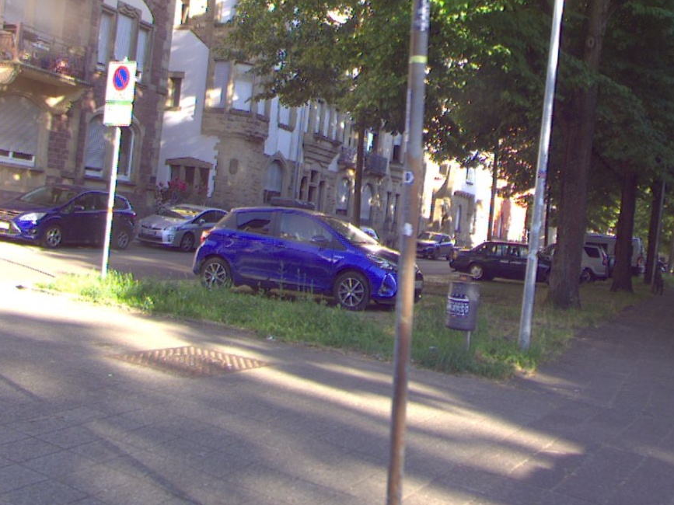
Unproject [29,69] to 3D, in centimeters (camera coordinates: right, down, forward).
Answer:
(-840, -485, 2177)

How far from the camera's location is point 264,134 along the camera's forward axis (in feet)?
114

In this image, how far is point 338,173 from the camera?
4218cm

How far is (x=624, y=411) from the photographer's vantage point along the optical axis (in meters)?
6.53

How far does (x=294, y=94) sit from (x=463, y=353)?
1305 cm

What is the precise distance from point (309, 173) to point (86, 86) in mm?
16809

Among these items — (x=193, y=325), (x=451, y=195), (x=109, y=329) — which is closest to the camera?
(x=109, y=329)

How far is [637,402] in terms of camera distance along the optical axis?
694 cm

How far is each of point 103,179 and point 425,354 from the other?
21.3 metres

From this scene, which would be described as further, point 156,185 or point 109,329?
point 156,185

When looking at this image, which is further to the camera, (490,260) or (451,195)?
(451,195)

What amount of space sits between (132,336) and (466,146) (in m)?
18.7

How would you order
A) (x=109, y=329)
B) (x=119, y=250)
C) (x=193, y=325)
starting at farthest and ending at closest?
(x=119, y=250)
(x=193, y=325)
(x=109, y=329)

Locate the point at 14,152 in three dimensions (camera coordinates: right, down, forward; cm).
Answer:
(-945, -285, 2339)

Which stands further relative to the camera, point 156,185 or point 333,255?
point 156,185

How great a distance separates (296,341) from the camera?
860 centimetres

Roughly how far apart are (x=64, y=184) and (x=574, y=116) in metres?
17.1

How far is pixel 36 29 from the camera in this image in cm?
2350

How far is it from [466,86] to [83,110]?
1652 centimetres

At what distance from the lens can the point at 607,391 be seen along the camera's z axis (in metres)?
7.21

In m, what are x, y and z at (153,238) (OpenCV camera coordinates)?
(-5.66, -0.44, 24.36)

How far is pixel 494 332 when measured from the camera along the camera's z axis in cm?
1044

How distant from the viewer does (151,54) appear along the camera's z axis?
92.0ft
